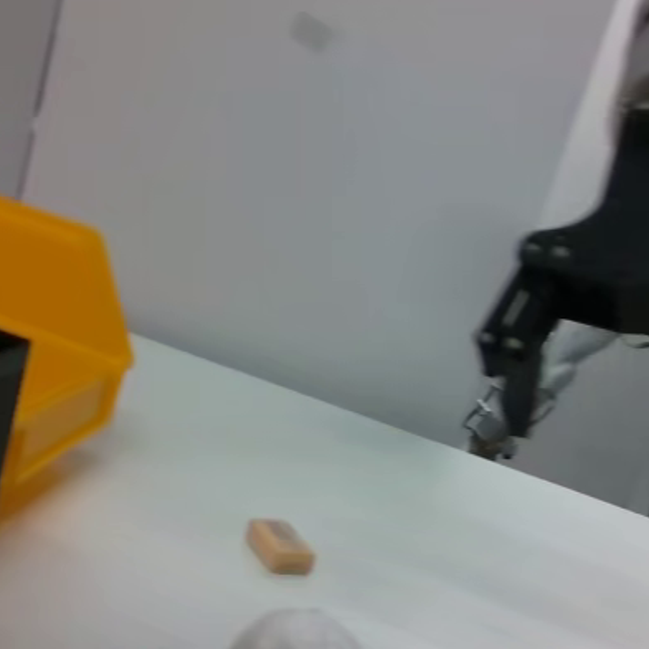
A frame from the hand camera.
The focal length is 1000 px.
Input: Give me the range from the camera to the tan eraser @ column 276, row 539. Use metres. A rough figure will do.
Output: 0.48 m
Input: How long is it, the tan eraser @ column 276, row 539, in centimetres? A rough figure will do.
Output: 3 cm
